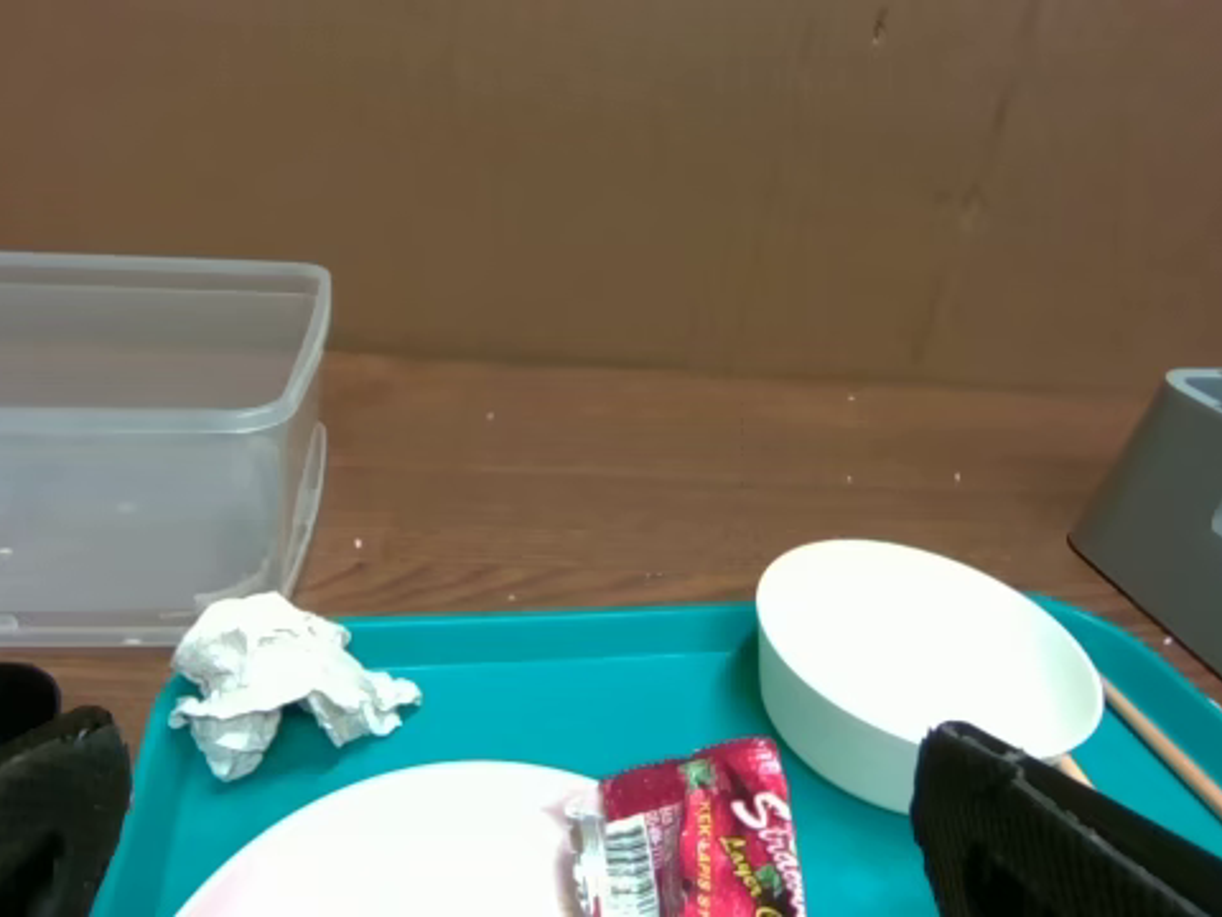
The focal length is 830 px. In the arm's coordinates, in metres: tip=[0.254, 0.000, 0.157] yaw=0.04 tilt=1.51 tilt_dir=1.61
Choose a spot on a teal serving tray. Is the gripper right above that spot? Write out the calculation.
Teal serving tray: at (637, 683)
Spot straight below the gripper: below the image
Offset right in the image ≈ 0.060 m
Offset up in the image ≈ 0.181 m
Image right, in the arm's axes = (cos(yaw), sin(yaw)) = (cos(0.04), sin(0.04)) = (0.999, 0.040)
Image up, in the arm's axes = (-sin(yaw), cos(yaw)) = (-0.040, 0.999)
Move = offset right × image right + offset up × image up = 0.060 × (0.999, 0.040) + 0.181 × (-0.040, 0.999) = (0.053, 0.183) m
New position = tip + move = (0.254, 0.000) + (0.053, 0.183) = (0.307, 0.183) m
Length of the move = √(0.053² + 0.183²) = 0.191 m
Lined up (within 0.02 m)? 0.191 ≥ 0.02, so no
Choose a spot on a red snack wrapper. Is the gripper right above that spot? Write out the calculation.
Red snack wrapper: at (688, 854)
Spot straight below the gripper: below the image
Offset right in the image ≈ 0.057 m
Offset up in the image ≈ 0.079 m
Image right, in the arm's axes = (cos(yaw), sin(yaw)) = (cos(0.04), sin(0.04)) = (0.999, 0.040)
Image up, in the arm's axes = (-sin(yaw), cos(yaw)) = (-0.040, 0.999)
Move = offset right × image right + offset up × image up = 0.057 × (0.999, 0.040) + 0.079 × (-0.040, 0.999) = (0.054, 0.081) m
New position = tip + move = (0.254, 0.000) + (0.054, 0.081) = (0.308, 0.081) m
Length of the move = √(0.054² + 0.081²) = 0.097 m
Lined up (within 0.02 m)? 0.097 ≥ 0.02, so no
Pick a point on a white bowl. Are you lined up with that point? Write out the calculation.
White bowl: at (910, 648)
Spot straight below the gripper: below the image
Offset right in the image ≈ 0.177 m
Offset up in the image ≈ 0.200 m
Image right, in the arm's axes = (cos(yaw), sin(yaw)) = (cos(0.04), sin(0.04)) = (0.999, 0.040)
Image up, in the arm's axes = (-sin(yaw), cos(yaw)) = (-0.040, 0.999)
Move = offset right × image right + offset up × image up = 0.177 × (0.999, 0.040) + 0.200 × (-0.040, 0.999) = (0.169, 0.207) m
New position = tip + move = (0.254, 0.000) + (0.169, 0.207) = (0.423, 0.207) m
Length of the move = √(0.169² + 0.207²) = 0.267 m
Lined up (within 0.02 m)? 0.267 ≥ 0.02, so no
